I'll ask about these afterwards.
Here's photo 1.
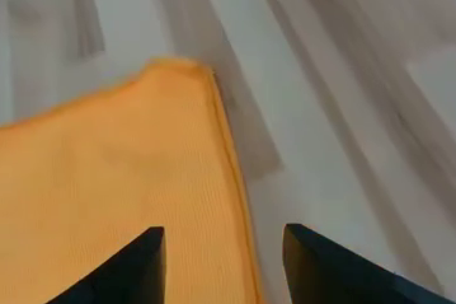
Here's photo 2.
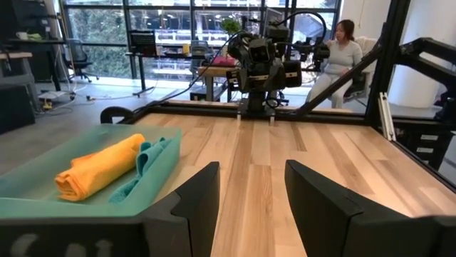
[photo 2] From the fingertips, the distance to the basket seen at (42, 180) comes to 0.425 m.
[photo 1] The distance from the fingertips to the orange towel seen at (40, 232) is 0.190 m.
